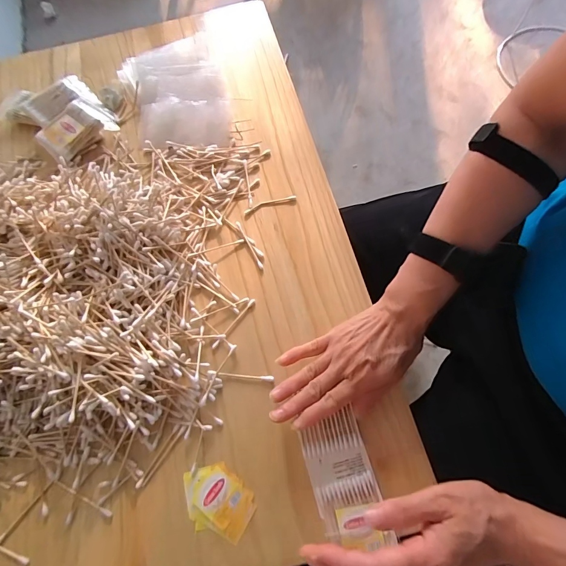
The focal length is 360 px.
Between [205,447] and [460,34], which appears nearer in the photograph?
[205,447]

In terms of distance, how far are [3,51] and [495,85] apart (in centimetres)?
183.7

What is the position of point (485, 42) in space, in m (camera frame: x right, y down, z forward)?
(0.655, -0.778, 1.150)

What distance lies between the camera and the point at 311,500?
0.348 m

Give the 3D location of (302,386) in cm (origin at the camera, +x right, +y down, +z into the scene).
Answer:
(2.0, 10.3, 35.8)

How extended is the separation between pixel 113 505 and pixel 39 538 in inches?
2.93

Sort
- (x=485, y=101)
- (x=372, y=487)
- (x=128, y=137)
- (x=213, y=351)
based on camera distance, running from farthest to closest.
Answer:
(x=485, y=101)
(x=128, y=137)
(x=213, y=351)
(x=372, y=487)

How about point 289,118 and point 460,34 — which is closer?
point 289,118

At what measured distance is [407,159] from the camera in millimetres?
1038

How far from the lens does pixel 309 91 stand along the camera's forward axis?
1148mm

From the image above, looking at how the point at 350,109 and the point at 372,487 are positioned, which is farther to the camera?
the point at 350,109

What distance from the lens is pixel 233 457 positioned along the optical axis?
1.196 ft

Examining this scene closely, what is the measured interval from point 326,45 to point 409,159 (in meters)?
0.501

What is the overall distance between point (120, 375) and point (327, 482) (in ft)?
0.764

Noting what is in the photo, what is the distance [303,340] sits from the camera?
1.325 feet

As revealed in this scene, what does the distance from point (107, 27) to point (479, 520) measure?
2.042 m

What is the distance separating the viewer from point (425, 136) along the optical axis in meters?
1.083

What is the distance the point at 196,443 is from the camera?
36.7 cm

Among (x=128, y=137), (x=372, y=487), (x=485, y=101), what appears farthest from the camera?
(x=485, y=101)

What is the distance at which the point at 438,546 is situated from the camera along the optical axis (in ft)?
0.812

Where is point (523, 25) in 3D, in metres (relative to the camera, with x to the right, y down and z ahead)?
(0.767, -0.821, 1.136)

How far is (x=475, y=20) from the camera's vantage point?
117.8cm

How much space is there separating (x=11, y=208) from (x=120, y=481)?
13.04 inches
